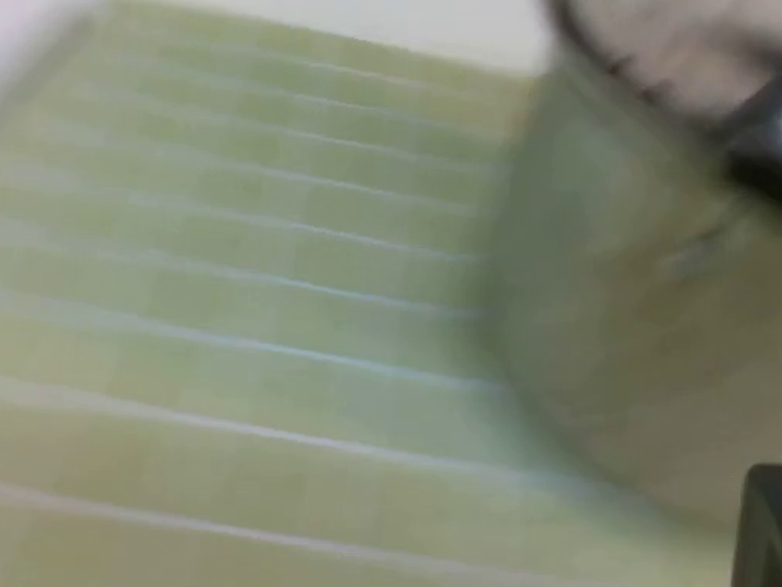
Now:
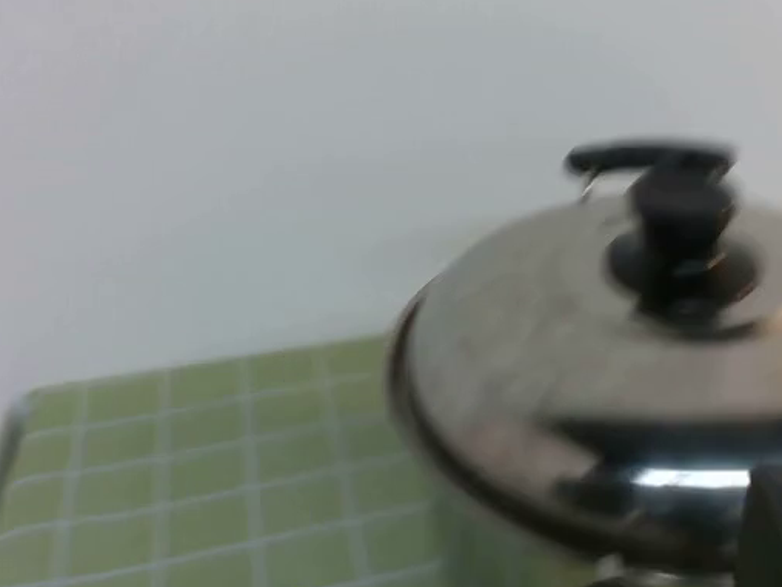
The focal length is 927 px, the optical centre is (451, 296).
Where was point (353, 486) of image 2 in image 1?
[412, 171]
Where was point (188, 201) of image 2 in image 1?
out of view
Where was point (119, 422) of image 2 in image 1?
[196, 42]
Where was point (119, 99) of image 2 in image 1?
out of view
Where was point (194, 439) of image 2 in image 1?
[267, 81]
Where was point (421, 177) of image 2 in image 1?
out of view
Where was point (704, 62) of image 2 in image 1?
out of view
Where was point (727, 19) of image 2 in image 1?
out of view
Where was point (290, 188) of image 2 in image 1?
out of view
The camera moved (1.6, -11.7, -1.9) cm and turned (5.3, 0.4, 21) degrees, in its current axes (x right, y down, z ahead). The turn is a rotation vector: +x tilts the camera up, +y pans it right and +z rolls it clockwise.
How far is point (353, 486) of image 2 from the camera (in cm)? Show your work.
Same point in image 1: (412, 171)
Lens distortion: small
Corrected for the turn = (412, 171) rotated by (-5.3, -0.4, -21) degrees = (380, 279)
Shift in y = 279 − 486 = -207 px
Pixels from centre = 279 − 296 = -17 px
Depth = (focal length × move down − pixels from centre × move ahead) ÷ shift = (927 × (-11.7) − (-17) × (-1.9)) ÷ (-207) = (-10845.9 − 32.3) ÷ (-207) = -10878.2 ÷ (-207) = 52.6 cm
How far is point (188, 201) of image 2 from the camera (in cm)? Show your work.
Same point in image 1: out of view, so can't triangulate
Depth by eye ≈ 53.9 cm
